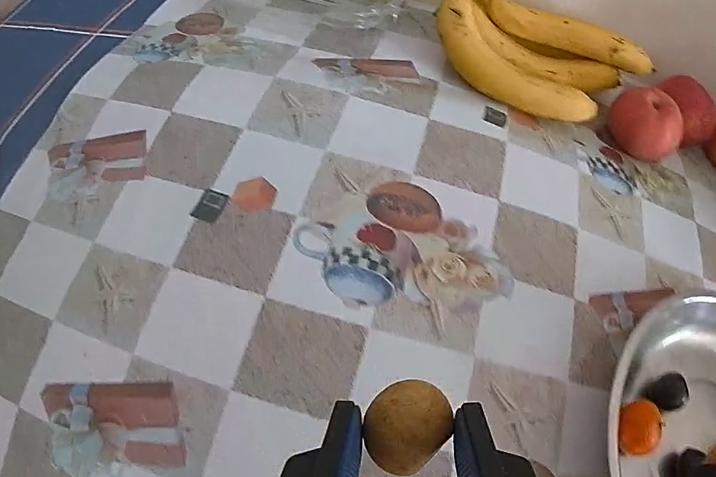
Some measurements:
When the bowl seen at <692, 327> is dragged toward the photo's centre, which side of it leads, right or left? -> left
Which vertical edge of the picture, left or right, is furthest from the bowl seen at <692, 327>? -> left
